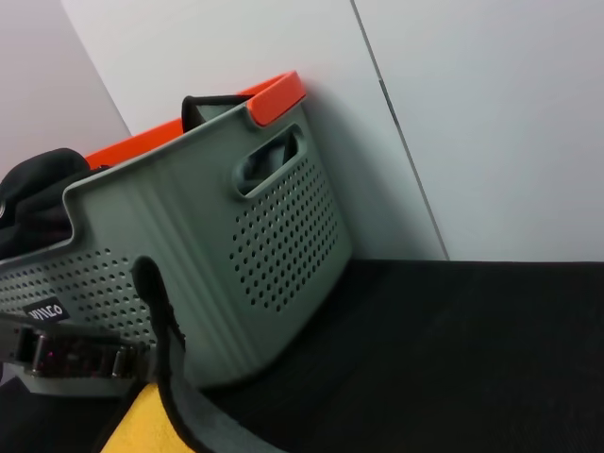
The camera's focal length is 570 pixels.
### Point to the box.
<218, 256>

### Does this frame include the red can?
nope

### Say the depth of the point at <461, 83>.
43.5 centimetres

